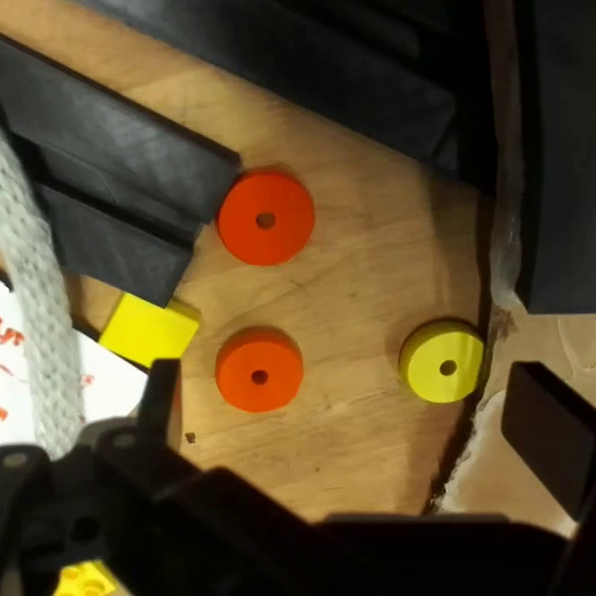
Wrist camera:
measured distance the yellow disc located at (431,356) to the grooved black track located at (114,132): 15.4 centimetres
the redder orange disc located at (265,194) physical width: 3.5 centimetres
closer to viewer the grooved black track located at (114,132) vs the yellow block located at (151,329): The grooved black track
